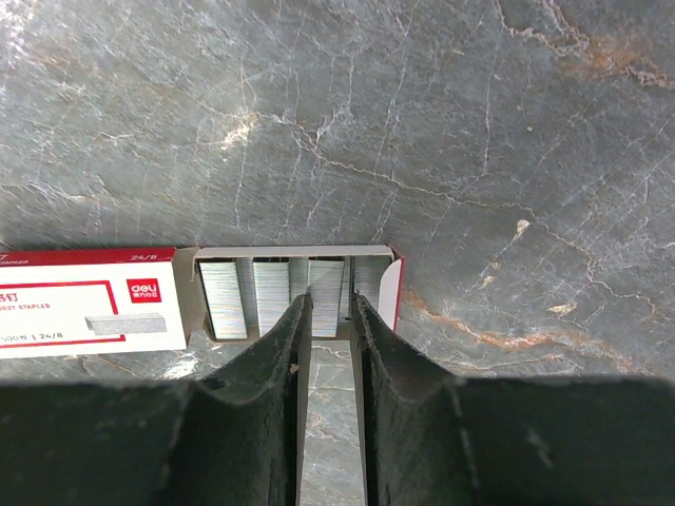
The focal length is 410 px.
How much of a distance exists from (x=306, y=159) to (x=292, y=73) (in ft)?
0.084

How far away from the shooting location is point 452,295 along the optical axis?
0.532ft

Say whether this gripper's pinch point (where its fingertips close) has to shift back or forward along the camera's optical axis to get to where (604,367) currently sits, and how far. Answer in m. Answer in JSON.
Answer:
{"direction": "forward", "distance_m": 0.041}

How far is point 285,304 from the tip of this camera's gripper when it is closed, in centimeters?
1.9

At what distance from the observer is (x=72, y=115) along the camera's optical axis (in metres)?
0.119

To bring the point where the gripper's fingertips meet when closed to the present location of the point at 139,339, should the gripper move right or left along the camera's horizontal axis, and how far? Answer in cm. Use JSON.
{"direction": "left", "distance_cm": 7.0}

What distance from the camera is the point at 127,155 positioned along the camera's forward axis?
12.6 centimetres

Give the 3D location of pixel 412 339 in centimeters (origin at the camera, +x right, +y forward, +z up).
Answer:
(3.3, 17.5, -3.7)

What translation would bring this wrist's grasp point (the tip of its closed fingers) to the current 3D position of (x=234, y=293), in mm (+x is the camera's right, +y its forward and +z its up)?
(-35, 5, 3)

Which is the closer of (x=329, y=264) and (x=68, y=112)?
(x=68, y=112)

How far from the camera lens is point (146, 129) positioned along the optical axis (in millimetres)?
122

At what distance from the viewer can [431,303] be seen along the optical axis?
164 mm

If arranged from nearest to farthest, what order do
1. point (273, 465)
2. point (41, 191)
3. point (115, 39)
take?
point (273, 465) → point (115, 39) → point (41, 191)

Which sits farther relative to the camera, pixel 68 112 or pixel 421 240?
pixel 421 240

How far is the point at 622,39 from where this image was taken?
0.372 feet

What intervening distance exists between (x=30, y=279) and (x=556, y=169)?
176 millimetres

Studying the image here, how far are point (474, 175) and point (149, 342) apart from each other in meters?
0.129

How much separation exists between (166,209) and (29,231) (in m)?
0.049

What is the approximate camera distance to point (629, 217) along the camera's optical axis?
0.477ft

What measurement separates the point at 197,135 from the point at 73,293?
6.9 centimetres

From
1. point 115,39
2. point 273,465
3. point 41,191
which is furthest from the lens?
point 41,191

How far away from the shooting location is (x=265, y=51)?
11.2cm

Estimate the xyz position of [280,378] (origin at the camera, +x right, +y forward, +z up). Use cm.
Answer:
(-1.1, 7.8, -2.4)

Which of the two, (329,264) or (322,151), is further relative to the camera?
(329,264)

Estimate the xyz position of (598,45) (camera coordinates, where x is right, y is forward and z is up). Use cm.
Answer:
(7.4, 11.4, 5.8)

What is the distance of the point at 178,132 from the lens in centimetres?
12.3

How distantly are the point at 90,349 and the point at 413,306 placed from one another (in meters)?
0.123
